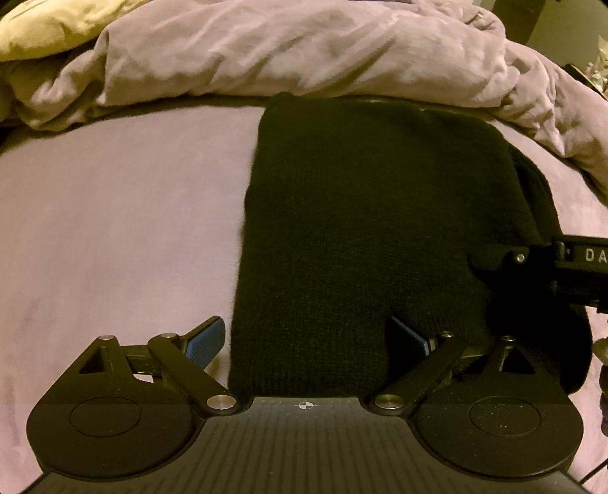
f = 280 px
1. Can you tell how far the bed at pixel (114,228) is from the camera in millimeters?
213
2. Work out how far the rumpled duvet at pixel (304,49) is from the camera's viewpoint. I need it in millimeters.
283
3. Which one is more in the foreground, pixel (209,24) or the black knit garment at pixel (361,228)?
black knit garment at pixel (361,228)
4. Seen from the camera, which is farther off, pixel (456,267) or pixel (315,72)?
pixel (315,72)
5. How far does the camera sit from pixel (352,323) in millimeters?
130
